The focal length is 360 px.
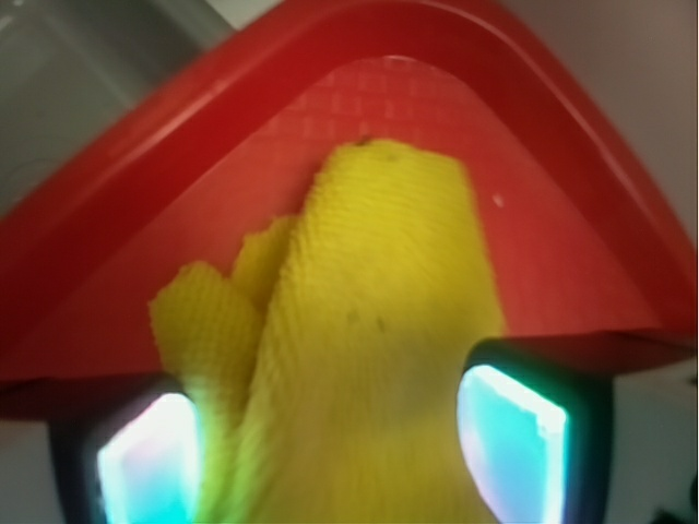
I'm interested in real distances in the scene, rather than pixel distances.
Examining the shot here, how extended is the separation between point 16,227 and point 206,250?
0.040 meters

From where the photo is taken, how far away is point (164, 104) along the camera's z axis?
82mm

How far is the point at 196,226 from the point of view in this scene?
8.9cm

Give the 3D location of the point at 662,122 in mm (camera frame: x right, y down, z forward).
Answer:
(124, -54, 120)

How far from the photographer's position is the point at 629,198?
0.102 metres

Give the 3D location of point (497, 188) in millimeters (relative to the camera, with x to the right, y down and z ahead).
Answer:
(49, -24, 106)

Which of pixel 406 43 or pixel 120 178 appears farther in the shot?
pixel 406 43

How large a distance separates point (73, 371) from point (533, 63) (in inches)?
5.76

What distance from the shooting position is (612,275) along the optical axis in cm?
11.0

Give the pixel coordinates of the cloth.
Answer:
(371, 326)

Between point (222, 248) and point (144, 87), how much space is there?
0.049 m

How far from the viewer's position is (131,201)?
82mm

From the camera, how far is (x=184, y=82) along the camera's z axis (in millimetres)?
83

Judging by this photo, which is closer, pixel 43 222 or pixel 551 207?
pixel 43 222

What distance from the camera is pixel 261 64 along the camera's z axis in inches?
3.47

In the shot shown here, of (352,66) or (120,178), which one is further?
(352,66)

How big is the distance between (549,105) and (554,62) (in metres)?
0.013

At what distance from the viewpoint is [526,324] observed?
0.101 metres
